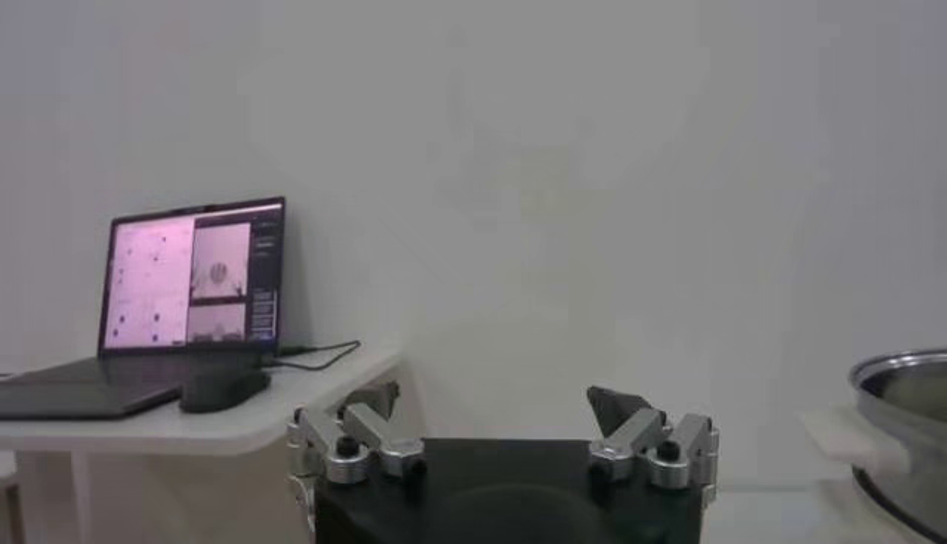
[request] real length of the mouse seen at <215, 389>? (Unit: centimeters)
[reply] 8.9
[request] Estimate how far from the lens the laptop seen at <188, 321> is. (Unit: centimeters)
[reply] 78.8
[request] If you measured straight from the laptop seen at <188, 321> to the mouse seen at <215, 389> with a ruler, what would you get? (Unit: centimeters)
[reply] 34.8
[request] Tell me how far into the scene the mouse seen at <215, 389> sits, measured from the camera. (Unit: centimeters)
[reply] 50.4
